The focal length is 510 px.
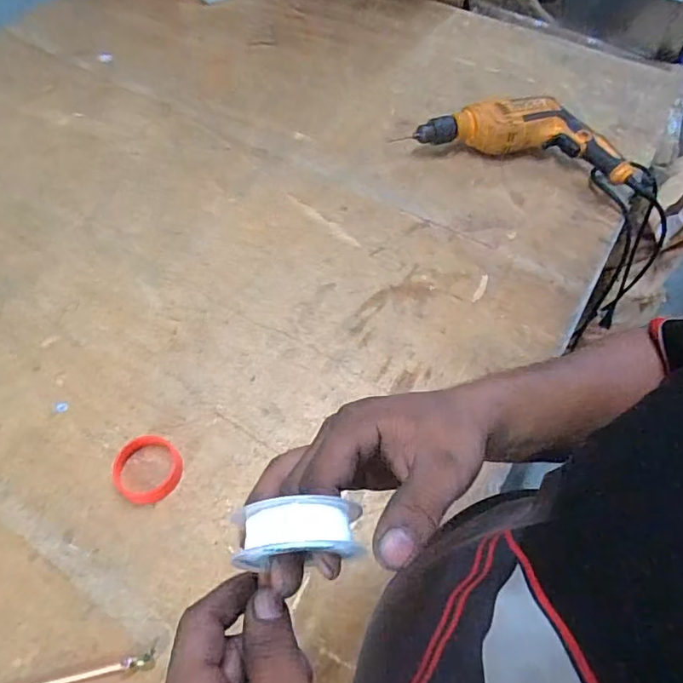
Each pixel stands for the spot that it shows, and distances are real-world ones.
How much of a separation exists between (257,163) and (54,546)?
0.601 metres

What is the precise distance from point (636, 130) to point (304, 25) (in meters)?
0.680

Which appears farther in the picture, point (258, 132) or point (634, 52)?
point (634, 52)

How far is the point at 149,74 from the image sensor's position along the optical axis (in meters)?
0.920

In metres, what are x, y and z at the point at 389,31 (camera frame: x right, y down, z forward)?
(0.100, -0.647, 1.055)

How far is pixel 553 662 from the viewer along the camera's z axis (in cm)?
20.1

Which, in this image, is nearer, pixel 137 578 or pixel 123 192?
pixel 137 578

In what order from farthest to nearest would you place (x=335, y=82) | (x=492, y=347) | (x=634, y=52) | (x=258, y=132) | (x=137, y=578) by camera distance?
(x=634, y=52)
(x=335, y=82)
(x=258, y=132)
(x=492, y=347)
(x=137, y=578)

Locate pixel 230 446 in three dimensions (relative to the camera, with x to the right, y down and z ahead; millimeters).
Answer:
(-124, 117, 576)

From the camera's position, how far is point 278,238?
29.21 inches

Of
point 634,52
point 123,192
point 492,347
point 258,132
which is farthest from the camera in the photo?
point 634,52

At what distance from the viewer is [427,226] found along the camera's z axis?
75.2cm

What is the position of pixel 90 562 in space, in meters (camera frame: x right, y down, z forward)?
(-0.247, 0.217, 0.511)

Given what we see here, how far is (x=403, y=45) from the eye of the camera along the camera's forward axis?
1.038 meters

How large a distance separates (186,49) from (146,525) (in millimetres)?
879

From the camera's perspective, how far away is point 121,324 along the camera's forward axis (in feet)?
2.127

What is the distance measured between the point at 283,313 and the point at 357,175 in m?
0.287

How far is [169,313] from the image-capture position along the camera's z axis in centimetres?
66.4

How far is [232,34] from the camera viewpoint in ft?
3.267

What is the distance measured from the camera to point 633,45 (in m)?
1.388

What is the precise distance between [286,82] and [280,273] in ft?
1.499

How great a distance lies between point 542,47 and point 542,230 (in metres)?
0.520

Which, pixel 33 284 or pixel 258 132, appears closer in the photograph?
pixel 33 284
